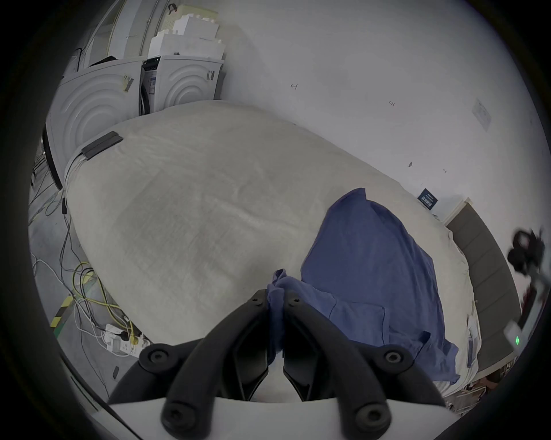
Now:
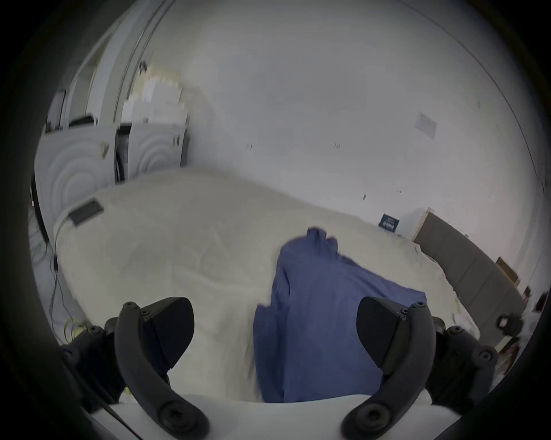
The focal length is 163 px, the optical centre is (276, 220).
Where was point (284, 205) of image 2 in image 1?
[329, 151]
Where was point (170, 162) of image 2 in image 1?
[202, 96]
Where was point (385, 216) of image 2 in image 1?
[425, 191]
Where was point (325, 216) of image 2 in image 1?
[370, 173]
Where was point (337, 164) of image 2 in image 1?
[388, 123]
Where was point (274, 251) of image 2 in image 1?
[325, 196]
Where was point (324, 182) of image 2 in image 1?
[371, 137]
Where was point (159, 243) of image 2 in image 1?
[187, 168]
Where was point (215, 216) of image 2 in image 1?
[256, 147]
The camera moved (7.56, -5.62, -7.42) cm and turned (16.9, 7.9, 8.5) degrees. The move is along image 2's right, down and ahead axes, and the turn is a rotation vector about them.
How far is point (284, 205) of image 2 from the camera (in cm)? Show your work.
In image 1: (329, 151)
Lens distortion: too large to triangulate
Estimated depth ≈ 93.6 cm
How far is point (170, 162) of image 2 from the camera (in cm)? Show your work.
In image 1: (202, 96)
Lens distortion: too large to triangulate
Estimated depth ≈ 110.0 cm
